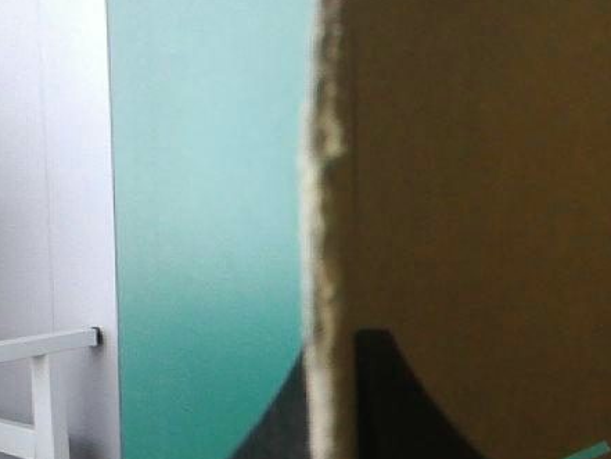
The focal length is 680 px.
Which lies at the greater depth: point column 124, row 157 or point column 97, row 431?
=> point column 97, row 431
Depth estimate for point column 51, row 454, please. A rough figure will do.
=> 2.0 m
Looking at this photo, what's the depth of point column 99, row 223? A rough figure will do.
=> 2.1 m
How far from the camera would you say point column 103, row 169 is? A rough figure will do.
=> 2.1 m
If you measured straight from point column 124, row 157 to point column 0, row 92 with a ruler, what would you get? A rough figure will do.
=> 2.3 m
